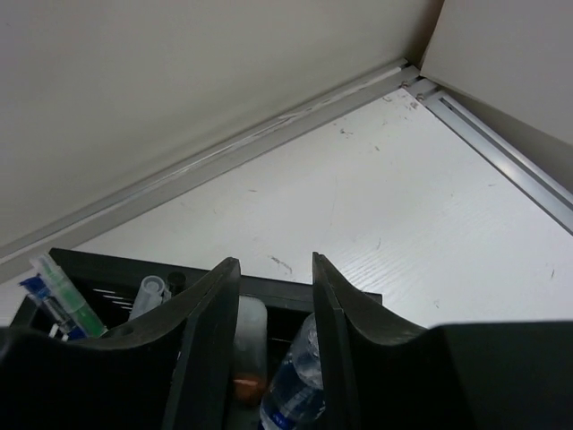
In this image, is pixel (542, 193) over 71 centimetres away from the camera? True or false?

false

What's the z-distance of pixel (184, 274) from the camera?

17.9 centimetres

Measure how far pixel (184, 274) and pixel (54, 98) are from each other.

20.1 centimetres

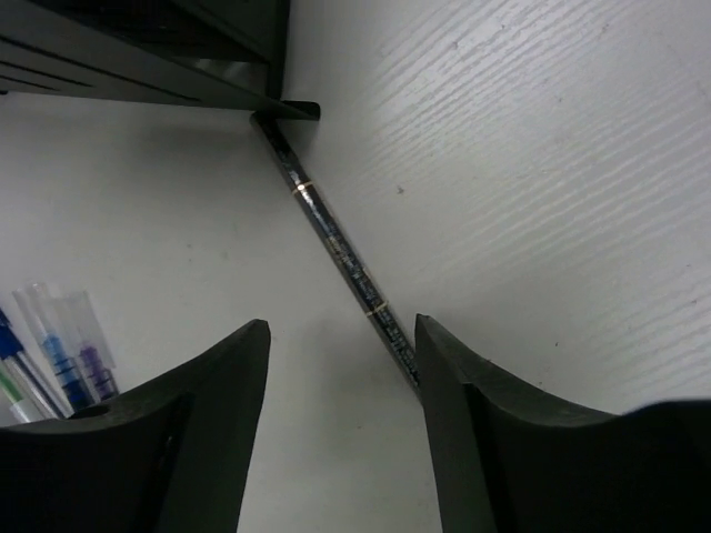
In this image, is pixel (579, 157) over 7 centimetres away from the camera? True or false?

true

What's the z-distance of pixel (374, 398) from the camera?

19.3 centimetres

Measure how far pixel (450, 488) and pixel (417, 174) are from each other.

11.4 centimetres

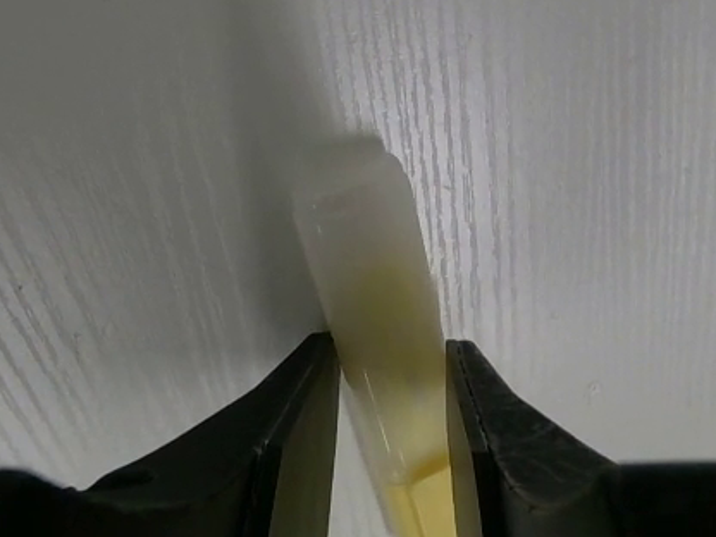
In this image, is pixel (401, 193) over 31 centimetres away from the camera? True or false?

false

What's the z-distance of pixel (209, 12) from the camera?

11.5 centimetres

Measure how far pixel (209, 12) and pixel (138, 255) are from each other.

4.7 centimetres

